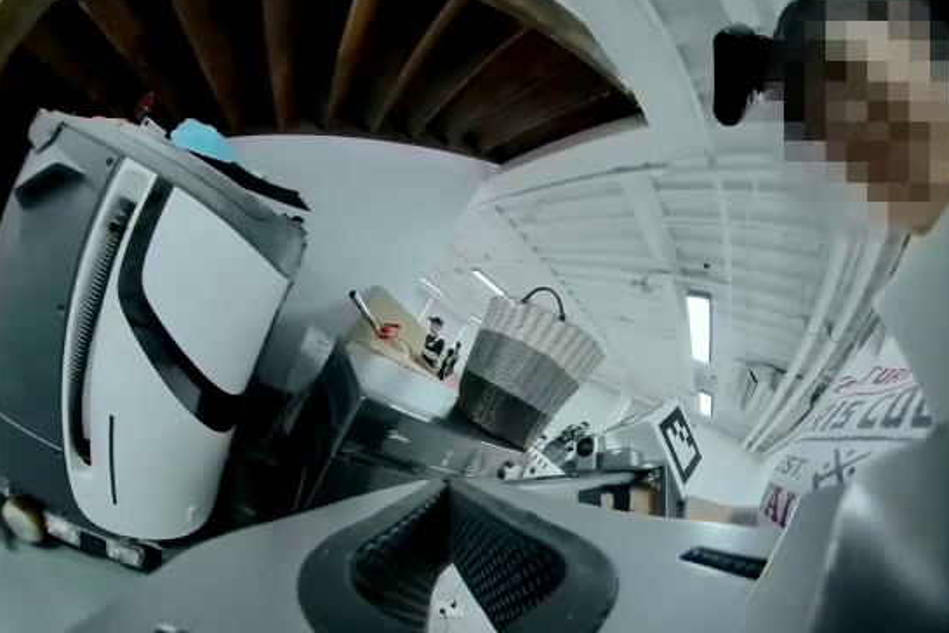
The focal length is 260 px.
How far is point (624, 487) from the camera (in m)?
0.145
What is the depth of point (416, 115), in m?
1.224
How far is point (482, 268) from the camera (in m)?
4.350
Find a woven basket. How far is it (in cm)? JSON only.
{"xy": [530, 359], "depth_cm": 75.1}
